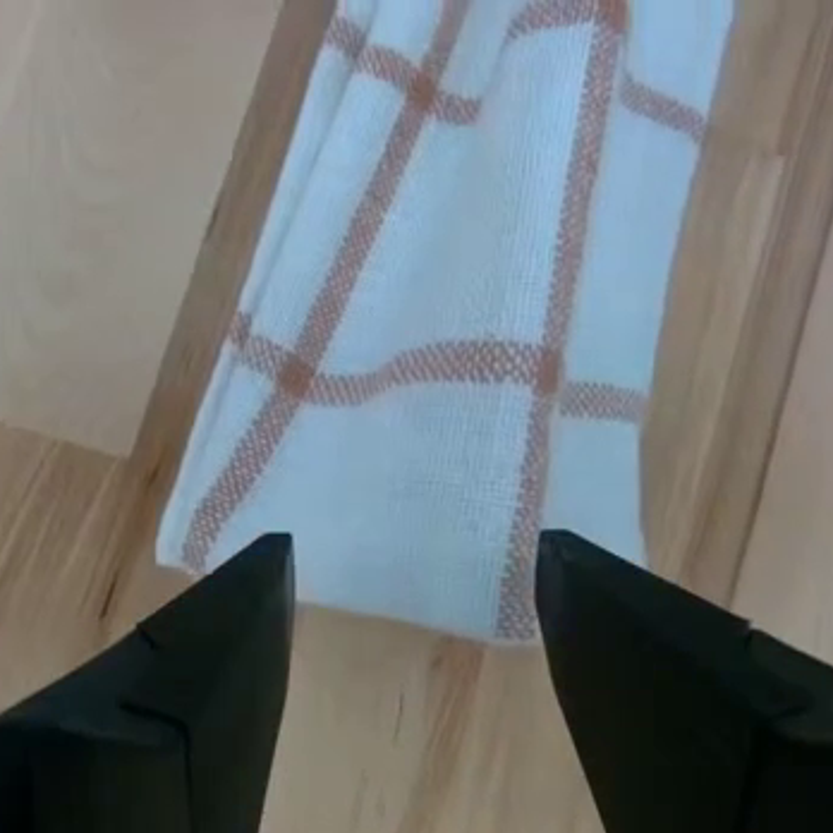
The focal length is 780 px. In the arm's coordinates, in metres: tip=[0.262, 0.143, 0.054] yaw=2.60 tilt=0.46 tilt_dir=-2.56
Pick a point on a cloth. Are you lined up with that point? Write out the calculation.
Cloth: at (420, 274)
Where the gripper would land: (353, 546)
Error right in the image ≈ 0.013 m
Error up in the image ≈ 0.057 m
Image right, in the arm's axes = (cos(yaw), sin(yaw)) = (cos(2.60), sin(2.60)) = (-0.857, 0.516)
Image up, in the arm's axes = (-sin(yaw), cos(yaw)) = (-0.516, -0.857)
Move = error right * image right + error up * image up = 0.013 * (-0.857, 0.516) + 0.057 * (-0.516, -0.857) = (-0.041, -0.042) m
New position = tip + move = (0.262, 0.143) + (-0.041, -0.042) = (0.221, 0.101) m
Distance to move = sqrt((-0.041)^2 + (-0.042)^2) = 0.059 m
Lined up (within 0.02 m)? 0.059 >= 0.02, so no
